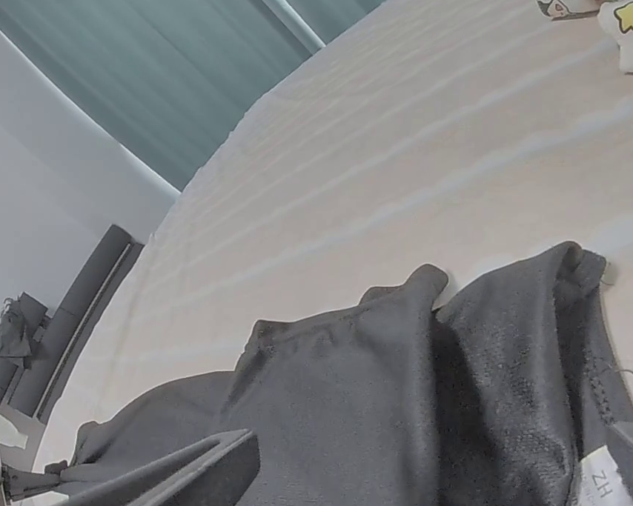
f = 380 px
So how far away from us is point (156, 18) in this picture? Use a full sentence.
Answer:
Point (156, 18) sits 170.9 centimeters from the camera.
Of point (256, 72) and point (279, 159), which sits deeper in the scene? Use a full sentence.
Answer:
Seen from the camera, of point (256, 72) and point (279, 159) the further one is point (256, 72).
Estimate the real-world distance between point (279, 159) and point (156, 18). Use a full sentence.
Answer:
distance from point (279, 159) to point (156, 18) is roughly 168.7 centimeters
